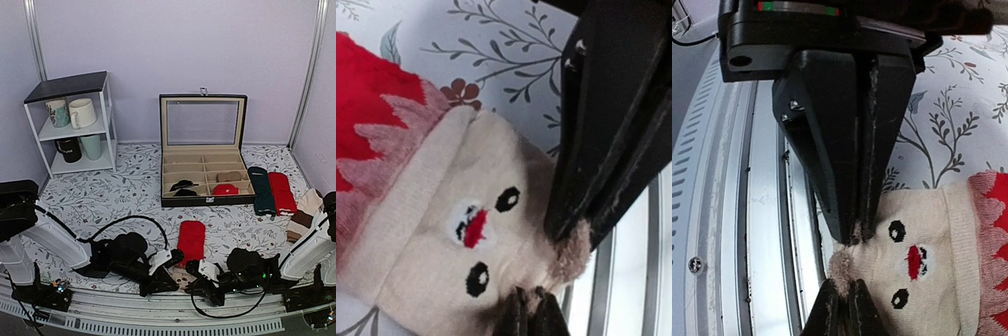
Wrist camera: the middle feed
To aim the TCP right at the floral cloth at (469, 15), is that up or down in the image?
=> up
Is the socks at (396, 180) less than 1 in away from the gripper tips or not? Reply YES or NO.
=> NO
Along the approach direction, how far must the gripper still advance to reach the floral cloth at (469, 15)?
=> approx. 4 in
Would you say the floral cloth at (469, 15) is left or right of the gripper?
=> left
